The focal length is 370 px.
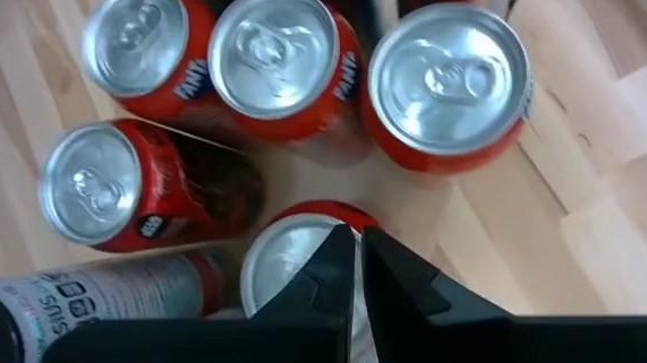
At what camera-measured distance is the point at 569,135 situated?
266mm

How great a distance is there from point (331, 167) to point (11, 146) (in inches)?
14.36

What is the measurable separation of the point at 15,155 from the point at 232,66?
379 mm

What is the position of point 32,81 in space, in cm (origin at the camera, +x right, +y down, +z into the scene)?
(-31.3, -10.7, 39.5)

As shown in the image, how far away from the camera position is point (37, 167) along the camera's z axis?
0.383 meters

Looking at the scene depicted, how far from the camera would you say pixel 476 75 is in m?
0.128

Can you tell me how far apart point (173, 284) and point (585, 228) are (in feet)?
0.907

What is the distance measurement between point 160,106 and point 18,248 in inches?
13.30

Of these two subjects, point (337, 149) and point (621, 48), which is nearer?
point (337, 149)

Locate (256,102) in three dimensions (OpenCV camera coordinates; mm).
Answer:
(-27, -32, 148)

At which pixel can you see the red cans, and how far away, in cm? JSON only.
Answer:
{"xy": [271, 50], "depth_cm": 14.7}

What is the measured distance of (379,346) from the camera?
8.5cm

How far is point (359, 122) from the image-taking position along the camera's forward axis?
0.176 metres

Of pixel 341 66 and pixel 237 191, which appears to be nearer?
pixel 341 66

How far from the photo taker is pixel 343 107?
15.4 centimetres

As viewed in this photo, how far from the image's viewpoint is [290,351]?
3.4 centimetres

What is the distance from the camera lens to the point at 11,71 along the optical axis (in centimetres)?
40.2

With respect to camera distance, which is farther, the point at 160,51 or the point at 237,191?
the point at 237,191
